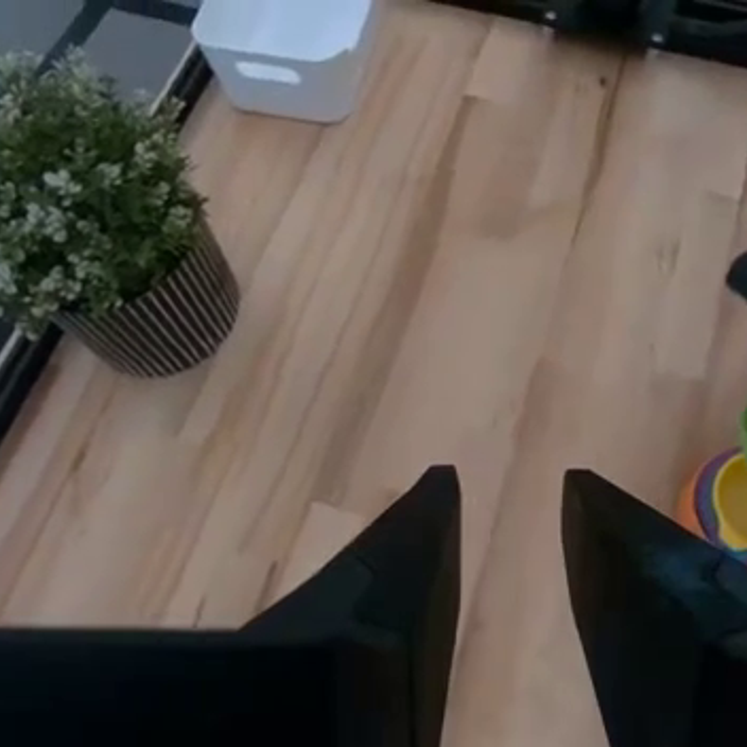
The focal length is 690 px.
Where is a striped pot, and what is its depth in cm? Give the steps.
Position in the image: (166, 329)
Edge pixels: (100, 358), (230, 273)
Apparent size = √((230 - 100)² + (358 - 273)²) = 155 px
True size ≈ 11.4 cm
Depth = focal length · true size / apparent size = 690 · 11.4 / 155 = 50.7 cm
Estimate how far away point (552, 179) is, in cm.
63.4
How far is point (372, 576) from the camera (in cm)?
6.9
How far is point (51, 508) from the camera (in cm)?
51.5
